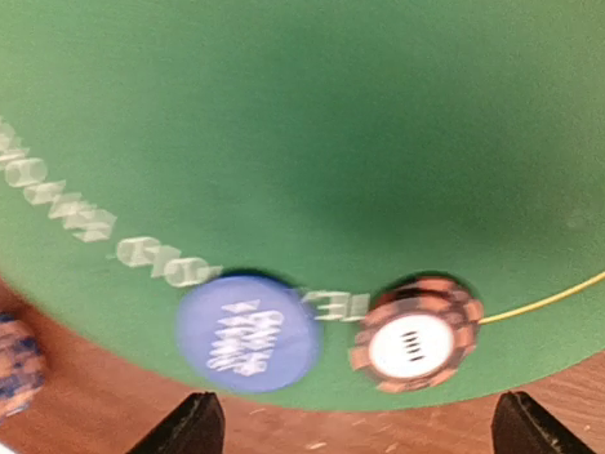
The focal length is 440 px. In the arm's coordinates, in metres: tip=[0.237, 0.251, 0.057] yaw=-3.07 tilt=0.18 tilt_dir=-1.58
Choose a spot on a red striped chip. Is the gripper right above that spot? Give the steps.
Red striped chip: pixel (416, 333)
Going straight down, the gripper lands at: (355, 324)
Gap right in the picture ≈ 0.020 m
Gap up in the picture ≈ -0.003 m
Picture right, in the arm's axes = (cos(yaw), sin(yaw)) = (cos(-3.07), sin(-3.07)) = (-0.997, -0.072)
Picture up, in the arm's axes = (-sin(yaw), cos(yaw)) = (0.072, -0.997)
Move = gap right * picture right + gap up * picture up = 0.020 * (-0.997, -0.072) + (-0.003) * (0.072, -0.997) = (-0.020, 0.002) m
Goal = tip + move = (0.237, 0.251) + (-0.020, 0.002) = (0.217, 0.253) m
Distance to move = sqrt((-0.020)^2 + 0.002^2) = 0.02010 m
Lined up (within 0.02 m)? 0.02010 >= 0.02, so no
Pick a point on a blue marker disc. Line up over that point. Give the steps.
Blue marker disc: pixel (248, 333)
Going straight down, the gripper lands at: (355, 324)
Gap right in the picture ≈ -0.035 m
Gap up in the picture ≈ -0.003 m
Picture right, in the arm's axes = (cos(yaw), sin(yaw)) = (cos(-3.07), sin(-3.07)) = (-0.997, -0.072)
Picture up, in the arm's axes = (-sin(yaw), cos(yaw)) = (0.072, -0.997)
Move = gap right * picture right + gap up * picture up = -0.035 * (-0.997, -0.072) + (-0.003) * (0.072, -0.997) = (0.035, 0.006) m
Goal = tip + move = (0.237, 0.251) + (0.035, 0.006) = (0.272, 0.257) m
Distance to move = sqrt(0.035^2 + 0.006^2) = 0.036 m
Already lined up (within 0.02 m)? 0.036 >= 0.02, so no
